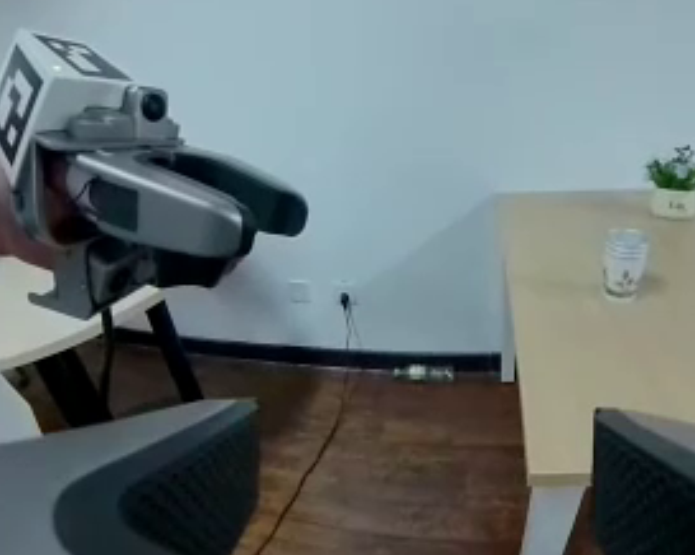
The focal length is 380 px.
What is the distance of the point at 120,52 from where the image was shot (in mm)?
1370

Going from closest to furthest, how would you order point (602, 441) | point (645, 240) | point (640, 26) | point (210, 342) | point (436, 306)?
1. point (602, 441)
2. point (645, 240)
3. point (640, 26)
4. point (436, 306)
5. point (210, 342)

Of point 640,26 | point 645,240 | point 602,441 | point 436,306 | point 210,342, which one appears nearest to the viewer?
point 602,441

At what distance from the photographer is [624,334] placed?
18.11 inches

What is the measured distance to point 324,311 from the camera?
5.121 ft

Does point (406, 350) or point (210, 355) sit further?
point (210, 355)

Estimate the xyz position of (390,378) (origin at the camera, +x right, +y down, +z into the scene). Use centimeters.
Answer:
(16.9, 41.3, 155.7)

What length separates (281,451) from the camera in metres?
1.32

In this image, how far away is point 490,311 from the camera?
1.34 metres

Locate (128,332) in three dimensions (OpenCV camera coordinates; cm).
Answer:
(-119.3, 31.4, 202.7)

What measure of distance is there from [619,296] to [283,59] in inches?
48.01

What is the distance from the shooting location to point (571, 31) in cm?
87.8

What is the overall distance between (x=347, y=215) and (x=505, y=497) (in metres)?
1.04

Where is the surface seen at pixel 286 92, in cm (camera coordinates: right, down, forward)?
(-22.6, -62.6, 123.4)

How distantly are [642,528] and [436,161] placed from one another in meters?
1.23

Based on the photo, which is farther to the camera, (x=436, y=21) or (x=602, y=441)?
(x=436, y=21)

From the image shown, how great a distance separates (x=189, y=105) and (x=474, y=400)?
1551 millimetres

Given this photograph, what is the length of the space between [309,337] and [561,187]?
1145 millimetres

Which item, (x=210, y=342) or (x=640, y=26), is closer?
(x=640, y=26)

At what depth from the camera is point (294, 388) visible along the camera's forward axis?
159.5 centimetres

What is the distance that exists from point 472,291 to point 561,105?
707 mm

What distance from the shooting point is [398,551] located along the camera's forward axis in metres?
0.94

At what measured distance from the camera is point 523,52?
0.95 meters
